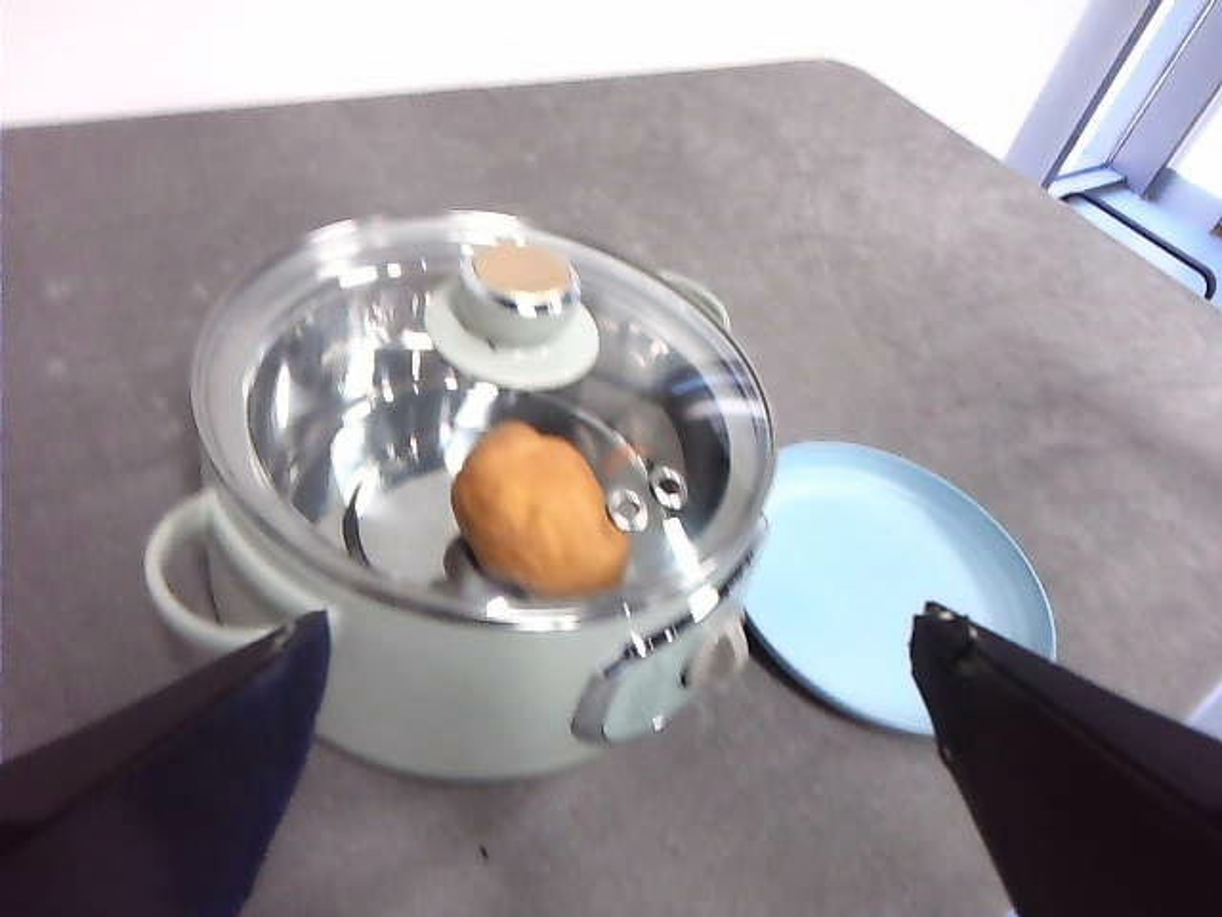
Input: In the image, to move the rounded knob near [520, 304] to the orange-brown potato, is the direction down or up?
Options: down | up
Output: down
Input: Is the rounded knob too wide to grasp if the fingers open to 8 cm?
Options: No | Yes
Output: No
Input: Tell me: right or left, which way does the lid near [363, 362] have to move to be centred across the width of the photo?
Options: left | right
Output: right
Input: How should the lid near [363, 362] be displaced, using the camera's left/right, up/down and forward/back directions, so that it sits where the orange-brown potato near [527, 497] is?
Options: right 8.6 cm, up 6.5 cm and back 4.4 cm | left 8.6 cm, up 6.5 cm and back 4.4 cm | right 8.6 cm, down 6.5 cm and back 4.4 cm | left 8.6 cm, down 6.5 cm and back 4.4 cm
Output: right 8.6 cm, down 6.5 cm and back 4.4 cm
